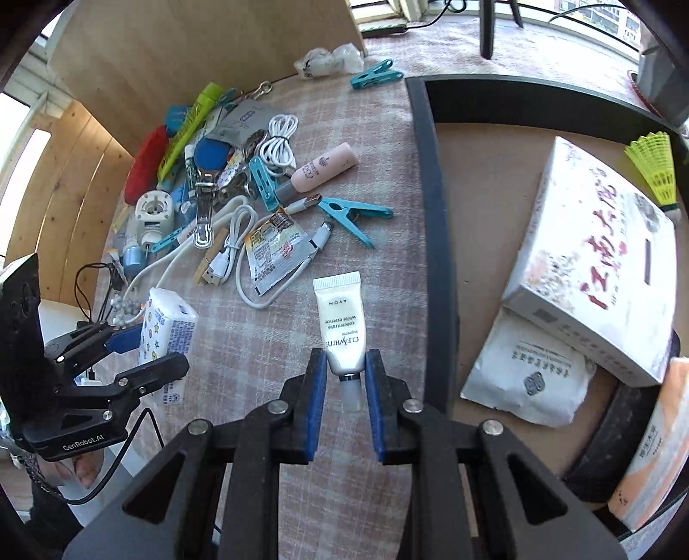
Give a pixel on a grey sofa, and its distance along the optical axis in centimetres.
This image doesn't seem to have a grey sofa in it.
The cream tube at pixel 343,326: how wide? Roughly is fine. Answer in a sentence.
The true width of the cream tube at pixel 343,326 is 2 centimeters.
